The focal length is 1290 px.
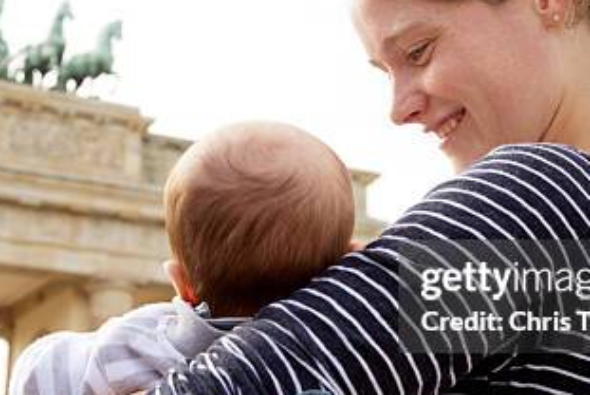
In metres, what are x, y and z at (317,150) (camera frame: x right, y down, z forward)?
(0.03, -0.07, 1.98)

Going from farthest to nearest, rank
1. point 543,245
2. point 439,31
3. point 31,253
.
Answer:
point 31,253 > point 439,31 > point 543,245

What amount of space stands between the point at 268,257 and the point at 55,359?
0.40 metres

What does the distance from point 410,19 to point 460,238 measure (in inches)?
24.8

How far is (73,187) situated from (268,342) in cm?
3050

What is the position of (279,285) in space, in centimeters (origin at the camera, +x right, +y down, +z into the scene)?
(-2, 13, 191)

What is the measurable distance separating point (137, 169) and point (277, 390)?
31.8 m

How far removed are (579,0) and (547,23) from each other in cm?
8

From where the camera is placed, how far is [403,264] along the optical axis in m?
1.70

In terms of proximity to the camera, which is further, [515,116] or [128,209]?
[128,209]

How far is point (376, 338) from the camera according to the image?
1669 millimetres

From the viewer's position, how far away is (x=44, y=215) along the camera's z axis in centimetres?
3148

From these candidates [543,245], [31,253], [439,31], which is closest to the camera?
[543,245]

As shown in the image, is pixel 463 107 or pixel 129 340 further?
pixel 463 107

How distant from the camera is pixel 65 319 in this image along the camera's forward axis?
32828 millimetres

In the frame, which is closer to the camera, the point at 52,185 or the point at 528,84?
the point at 528,84

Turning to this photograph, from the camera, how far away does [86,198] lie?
31.8m

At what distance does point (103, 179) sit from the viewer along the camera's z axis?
32.3 meters

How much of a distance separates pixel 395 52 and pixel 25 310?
111 feet

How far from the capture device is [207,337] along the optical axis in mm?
1929

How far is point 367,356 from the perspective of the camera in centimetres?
167

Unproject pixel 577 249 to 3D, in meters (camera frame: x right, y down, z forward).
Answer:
(0.39, 0.07, 1.80)

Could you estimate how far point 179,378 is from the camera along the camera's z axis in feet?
5.52
